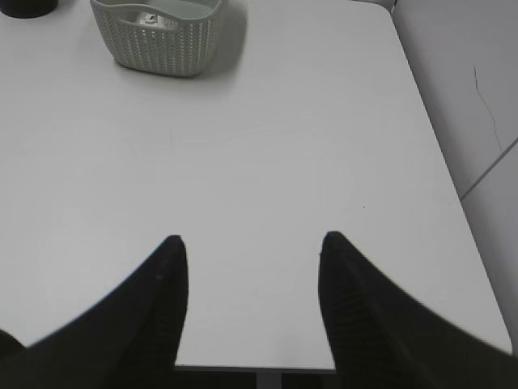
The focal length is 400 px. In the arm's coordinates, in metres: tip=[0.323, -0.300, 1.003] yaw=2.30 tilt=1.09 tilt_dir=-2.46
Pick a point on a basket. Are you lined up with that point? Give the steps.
Basket: pixel (164, 36)
Spot straight below the gripper: below the picture
Offset right in the picture ≈ -0.083 m
Offset up in the picture ≈ 0.347 m
Picture right, in the arm's axes = (cos(yaw), sin(yaw)) = (cos(2.30), sin(2.30)) = (-0.666, 0.746)
Picture up, in the arm's axes = (-sin(yaw), cos(yaw)) = (-0.746, -0.666)
Move = offset right * picture right + offset up * picture up = -0.083 * (-0.666, 0.746) + 0.347 * (-0.746, -0.666) = (-0.204, -0.293) m
New position = tip + move = (0.323, -0.300) + (-0.204, -0.293) = (0.119, -0.593) m
Length of the move = sqrt((-0.204)^2 + (-0.293)^2) = 0.357 m
Lined up (within 0.02 m)? 0.357 >= 0.02, so no
